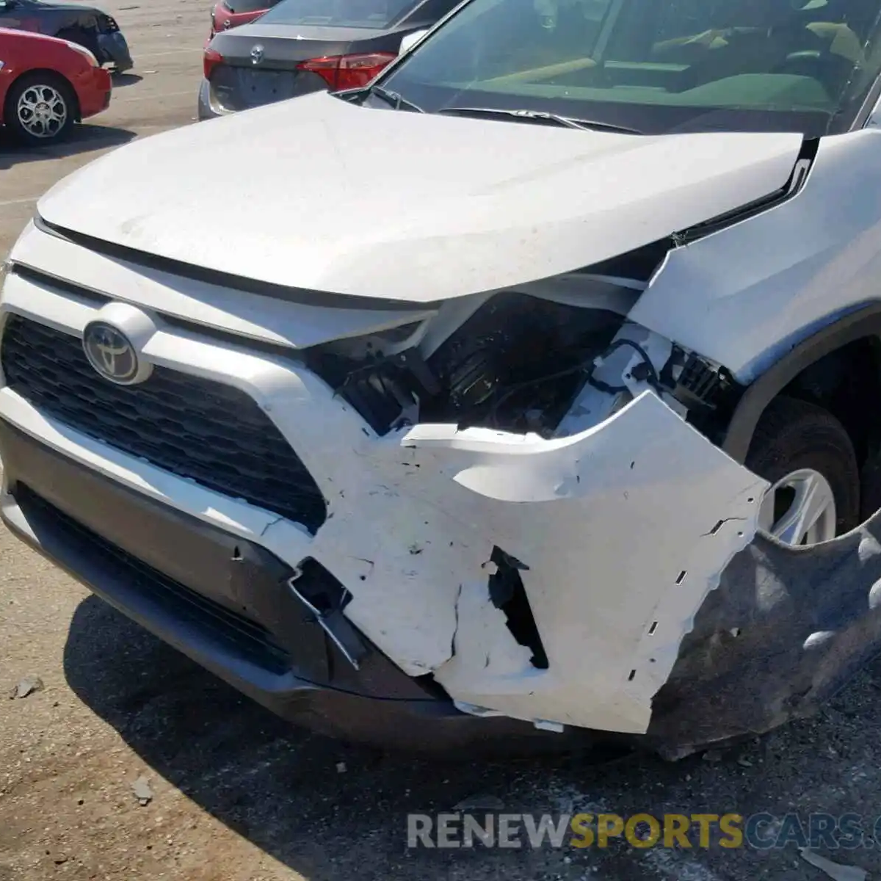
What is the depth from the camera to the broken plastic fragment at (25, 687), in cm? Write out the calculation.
Opposite edges: (10, 696), (41, 680)
True size across the line of sight ~ 9.9 cm
Size in pixels = sqrt((41 - 10)**2 + (696 - 680)**2) = 35 px
Focal length ~ 1190 px
Depth = focal length * true size / size in pixels = 1190 * 9.9 / 35 = 336.6 cm
